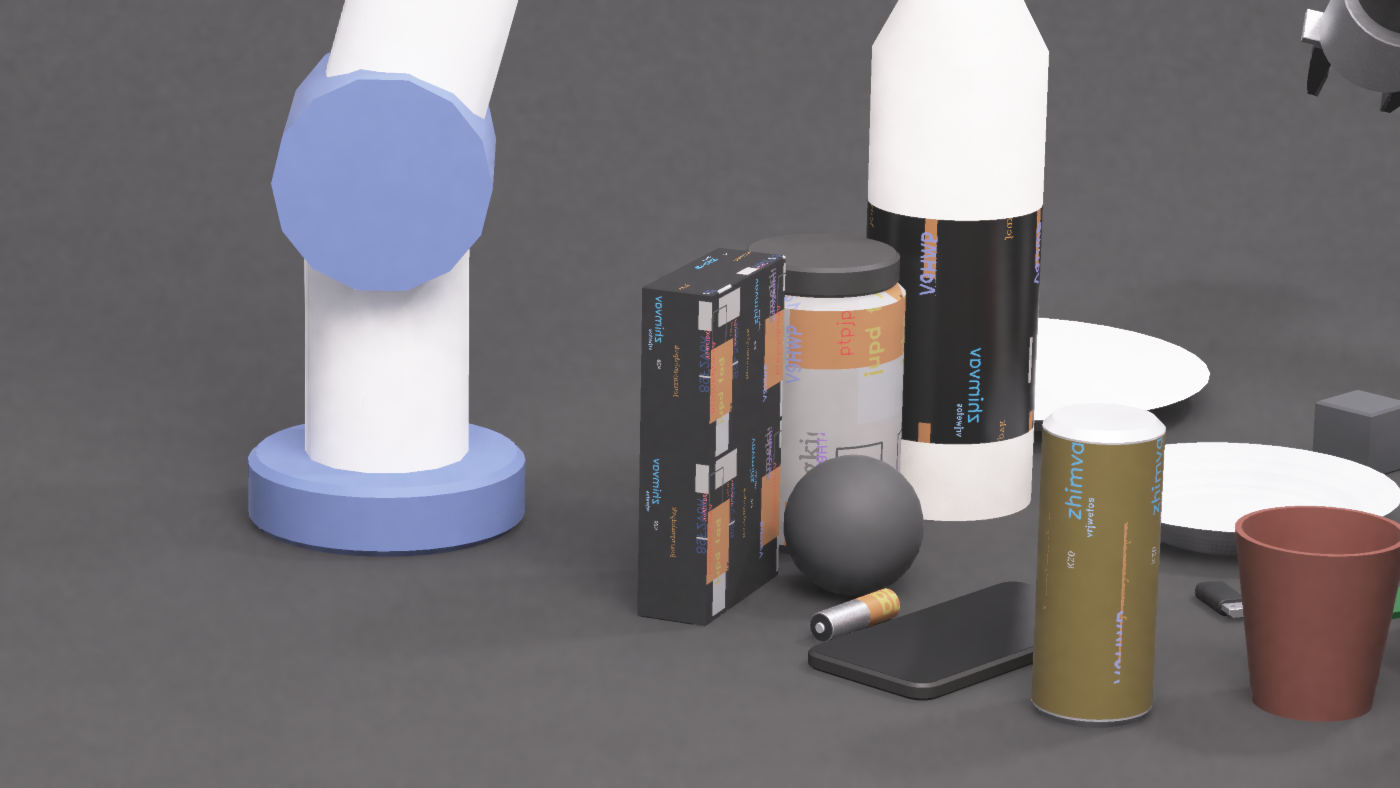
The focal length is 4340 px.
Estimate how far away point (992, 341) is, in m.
2.160
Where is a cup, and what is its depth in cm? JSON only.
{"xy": [1316, 607], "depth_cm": 187.7}
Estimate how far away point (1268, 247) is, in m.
2.775
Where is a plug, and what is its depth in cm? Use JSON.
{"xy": [1220, 598], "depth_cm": 204.0}
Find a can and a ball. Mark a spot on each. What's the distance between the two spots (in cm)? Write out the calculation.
Can: pixel (1098, 564), depth ≈ 186.2 cm
Ball: pixel (853, 525), depth ≈ 202.2 cm
Gap across the image ≈ 10.0 cm
Depth gap = 202.2 - 186.2 = 16.0 cm
Straight-line distance = √(gap across the image² + depth gap²) = √(10.0² + 16.0²) = 18.9 cm
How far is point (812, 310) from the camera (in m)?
2.081
